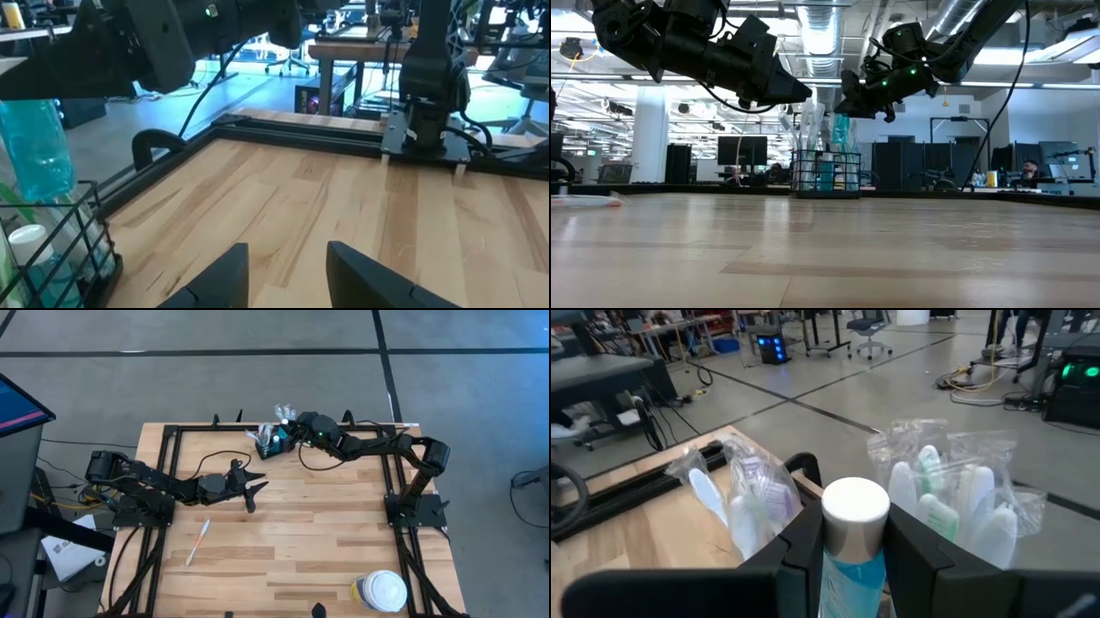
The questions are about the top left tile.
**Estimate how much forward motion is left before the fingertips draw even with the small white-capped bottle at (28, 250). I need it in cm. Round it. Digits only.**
10

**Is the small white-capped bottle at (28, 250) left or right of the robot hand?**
left

